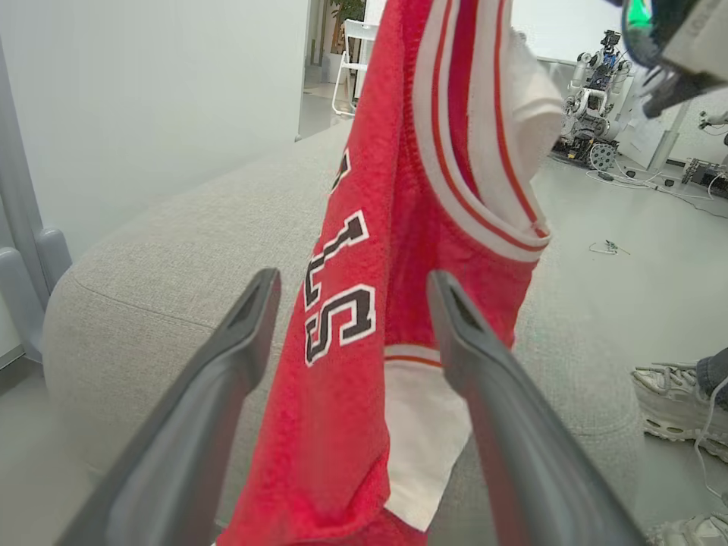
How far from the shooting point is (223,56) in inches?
31.90

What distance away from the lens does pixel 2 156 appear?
1.432 feet

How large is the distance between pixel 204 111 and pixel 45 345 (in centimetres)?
64.5

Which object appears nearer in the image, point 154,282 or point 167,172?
point 154,282

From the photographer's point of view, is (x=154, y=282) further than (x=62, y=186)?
No

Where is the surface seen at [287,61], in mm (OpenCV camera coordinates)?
(-236, -659, 1110)

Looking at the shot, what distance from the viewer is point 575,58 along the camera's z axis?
115.49 inches

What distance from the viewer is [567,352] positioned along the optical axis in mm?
304

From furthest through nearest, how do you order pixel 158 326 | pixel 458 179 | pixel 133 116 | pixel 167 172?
pixel 167 172
pixel 133 116
pixel 158 326
pixel 458 179

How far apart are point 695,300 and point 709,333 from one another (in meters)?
0.21

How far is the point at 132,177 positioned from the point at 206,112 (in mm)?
253

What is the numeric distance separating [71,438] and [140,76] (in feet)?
1.91

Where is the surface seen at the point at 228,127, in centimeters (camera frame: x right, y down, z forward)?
(-34.2, -37.2, 91.0)

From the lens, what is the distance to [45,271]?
20.79 inches

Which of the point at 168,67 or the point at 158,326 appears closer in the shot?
the point at 158,326

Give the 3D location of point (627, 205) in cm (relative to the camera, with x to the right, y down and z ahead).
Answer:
(149.2, -38.6, 212.2)

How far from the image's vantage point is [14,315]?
49.5cm

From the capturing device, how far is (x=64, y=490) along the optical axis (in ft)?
1.45

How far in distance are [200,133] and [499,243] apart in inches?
32.98

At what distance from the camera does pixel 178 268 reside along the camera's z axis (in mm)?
315

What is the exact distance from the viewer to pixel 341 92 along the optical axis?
13.128 feet

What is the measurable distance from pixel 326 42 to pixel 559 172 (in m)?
3.49

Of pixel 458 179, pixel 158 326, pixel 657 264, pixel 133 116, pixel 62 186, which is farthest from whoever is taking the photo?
pixel 657 264
